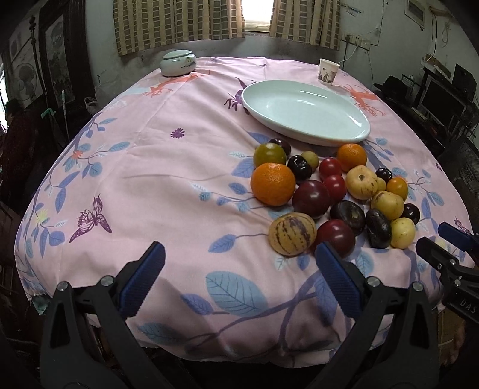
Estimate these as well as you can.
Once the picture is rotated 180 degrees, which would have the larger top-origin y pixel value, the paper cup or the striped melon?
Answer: The paper cup
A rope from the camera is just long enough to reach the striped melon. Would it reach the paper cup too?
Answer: No
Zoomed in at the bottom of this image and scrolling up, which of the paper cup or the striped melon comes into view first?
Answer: The striped melon
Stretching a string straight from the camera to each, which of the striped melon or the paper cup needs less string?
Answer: The striped melon
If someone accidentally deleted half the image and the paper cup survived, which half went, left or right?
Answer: Left
